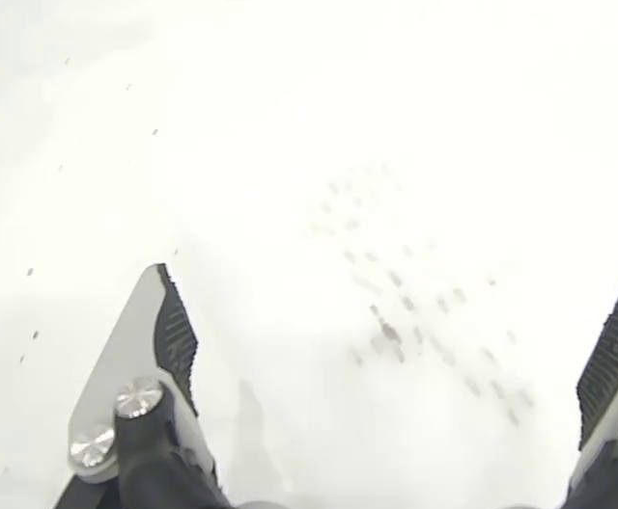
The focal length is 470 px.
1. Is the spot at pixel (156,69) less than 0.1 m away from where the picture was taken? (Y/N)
N
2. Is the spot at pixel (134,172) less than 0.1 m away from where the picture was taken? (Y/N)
N
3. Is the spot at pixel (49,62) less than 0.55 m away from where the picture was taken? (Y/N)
Y
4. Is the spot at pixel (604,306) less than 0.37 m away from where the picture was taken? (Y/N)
Y
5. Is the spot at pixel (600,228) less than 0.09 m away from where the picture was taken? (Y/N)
N
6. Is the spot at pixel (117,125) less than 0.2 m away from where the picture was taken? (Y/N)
N
